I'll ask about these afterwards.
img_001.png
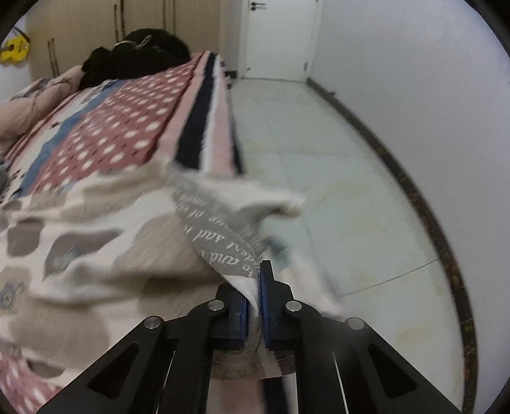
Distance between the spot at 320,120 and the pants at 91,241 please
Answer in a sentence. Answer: The real-world distance between the spot at 320,120 and the pants at 91,241 is approximately 1699 millimeters.
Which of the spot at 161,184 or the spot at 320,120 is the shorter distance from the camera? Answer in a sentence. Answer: Measured from the camera, the closer of the spot at 161,184 and the spot at 320,120 is the spot at 161,184.
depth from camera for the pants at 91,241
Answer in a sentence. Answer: By my estimate, the pants at 91,241 are 136 millimeters from the camera.
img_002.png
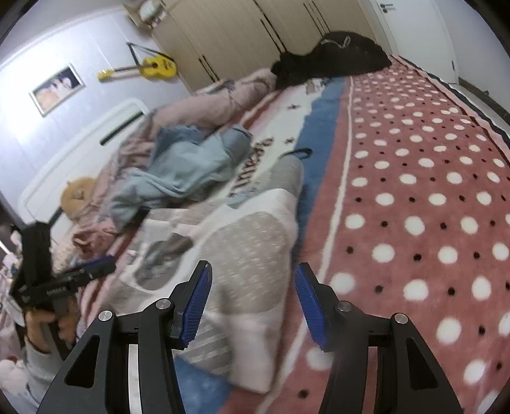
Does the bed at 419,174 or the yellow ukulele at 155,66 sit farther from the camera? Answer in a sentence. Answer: Ranking the bed at 419,174 and the yellow ukulele at 155,66 by depth, the farther comes out as the yellow ukulele.
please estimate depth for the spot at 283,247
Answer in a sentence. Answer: By my estimate, the spot at 283,247 is 145 millimeters from the camera.
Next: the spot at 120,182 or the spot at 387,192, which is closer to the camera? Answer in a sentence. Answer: From the camera's viewpoint, the closer of the spot at 120,182 and the spot at 387,192 is the spot at 387,192.
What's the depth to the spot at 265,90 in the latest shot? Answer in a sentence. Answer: The depth of the spot at 265,90 in the latest shot is 930 millimeters.
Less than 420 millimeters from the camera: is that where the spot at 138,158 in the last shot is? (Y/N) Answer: N.
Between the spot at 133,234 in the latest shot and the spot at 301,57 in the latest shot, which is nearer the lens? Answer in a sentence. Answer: Comparing the spot at 301,57 in the latest shot with the spot at 133,234 in the latest shot, the nearer to the camera is the spot at 133,234 in the latest shot.
